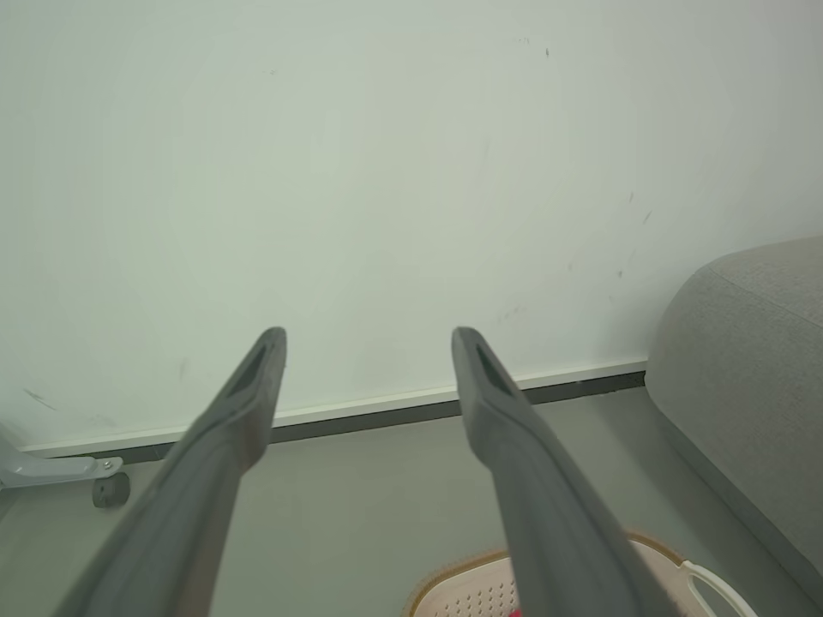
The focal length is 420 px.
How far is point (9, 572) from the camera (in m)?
0.596
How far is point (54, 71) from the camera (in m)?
0.483
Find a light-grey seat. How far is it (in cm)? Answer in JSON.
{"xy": [782, 362], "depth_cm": 43.0}
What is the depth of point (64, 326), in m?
0.637
